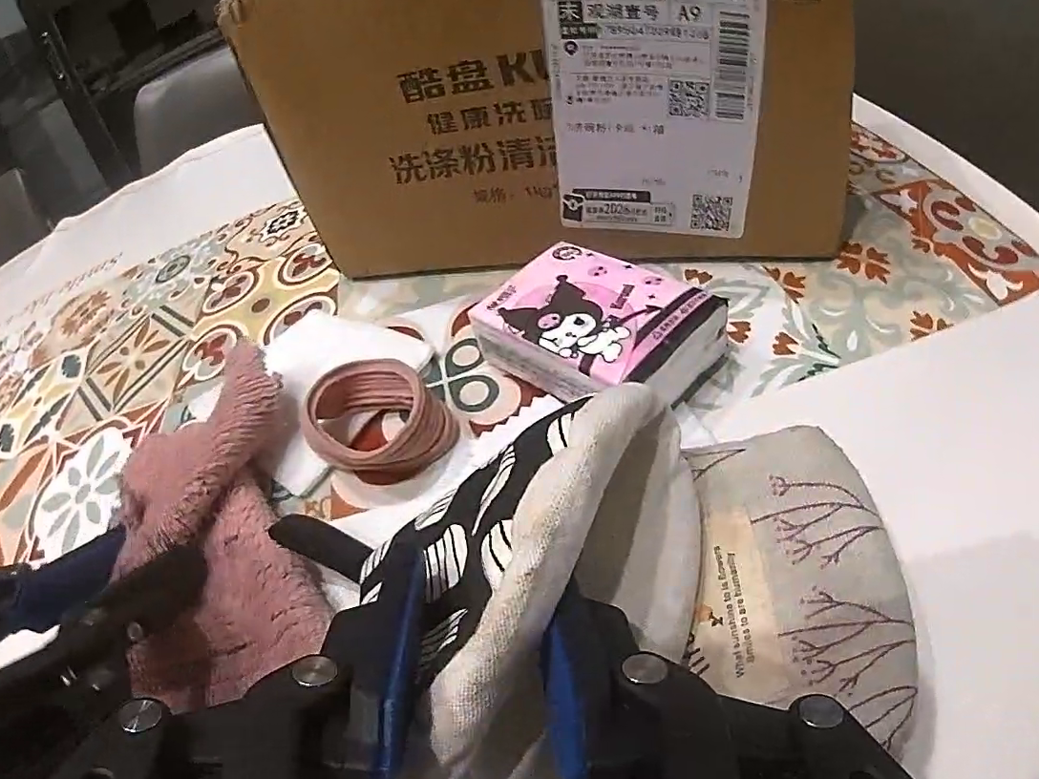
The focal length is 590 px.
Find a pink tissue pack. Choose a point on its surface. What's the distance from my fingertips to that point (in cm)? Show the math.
Where the fingertips would meet: pixel (480, 566), depth: about 12.9 cm
Pink tissue pack: pixel (602, 329), depth: about 17.0 cm
Forward = object depth - fingertip depth = 17.0 - 12.9 = 4.1 cm
Right of the fingertips: about 3.6 cm
Down from the fingertips: about -5.8 cm
Total distance = sqrt(forward^2 + right^2 + down^2) = sqrt(4.1^2 + 3.6^2 + (-5.8)^2) = 8.0 cm
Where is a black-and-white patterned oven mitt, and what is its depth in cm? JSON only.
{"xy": [563, 511], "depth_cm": 9.5}
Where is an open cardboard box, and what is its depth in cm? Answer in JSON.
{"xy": [563, 100], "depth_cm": 18.4}
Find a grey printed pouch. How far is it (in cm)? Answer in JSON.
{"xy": [802, 568], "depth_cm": 11.3}
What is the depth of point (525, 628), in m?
0.09
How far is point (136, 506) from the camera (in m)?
0.17
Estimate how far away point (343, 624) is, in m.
0.09
